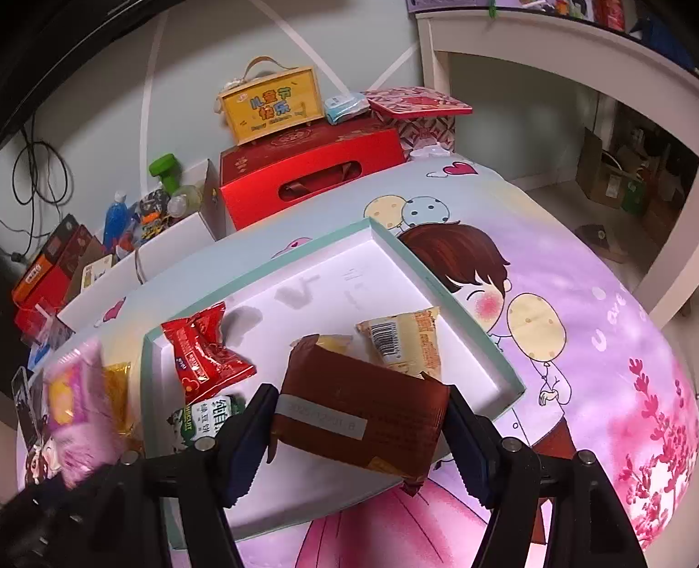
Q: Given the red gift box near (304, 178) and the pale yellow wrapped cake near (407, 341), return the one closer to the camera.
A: the pale yellow wrapped cake
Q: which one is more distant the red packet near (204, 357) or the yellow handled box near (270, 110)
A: the yellow handled box
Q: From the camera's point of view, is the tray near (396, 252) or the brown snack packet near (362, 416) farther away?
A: the tray
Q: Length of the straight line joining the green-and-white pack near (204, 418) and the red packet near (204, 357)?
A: approx. 5.1 centimeters
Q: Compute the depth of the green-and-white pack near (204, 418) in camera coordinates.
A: approx. 18.0 centimeters
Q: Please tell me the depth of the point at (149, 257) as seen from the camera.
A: approx. 37.9 centimeters
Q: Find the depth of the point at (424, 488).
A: approx. 14.4 centimeters
